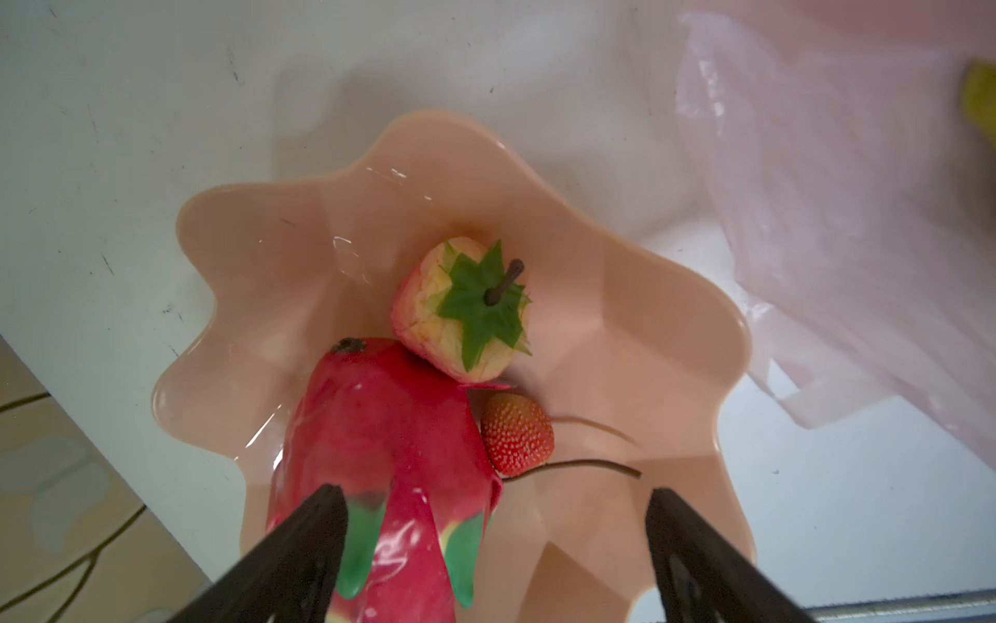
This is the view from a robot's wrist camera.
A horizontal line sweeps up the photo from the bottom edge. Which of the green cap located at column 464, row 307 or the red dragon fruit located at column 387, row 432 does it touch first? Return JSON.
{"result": "the red dragon fruit"}
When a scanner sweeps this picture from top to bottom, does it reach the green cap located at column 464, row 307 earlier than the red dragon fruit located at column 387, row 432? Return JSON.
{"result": "yes"}
